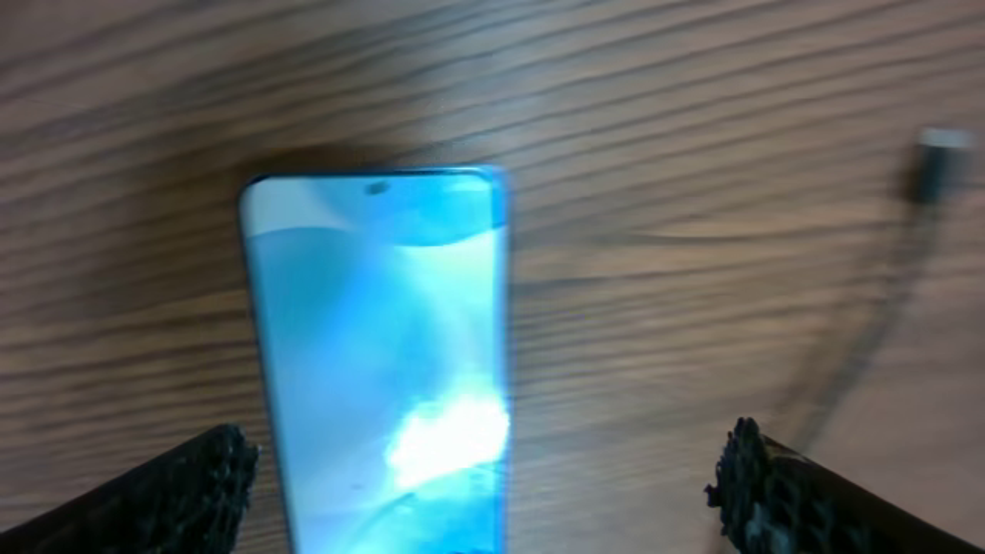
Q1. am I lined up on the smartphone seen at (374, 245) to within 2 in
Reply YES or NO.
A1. YES

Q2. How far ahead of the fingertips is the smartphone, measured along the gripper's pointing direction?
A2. about 2.5 in

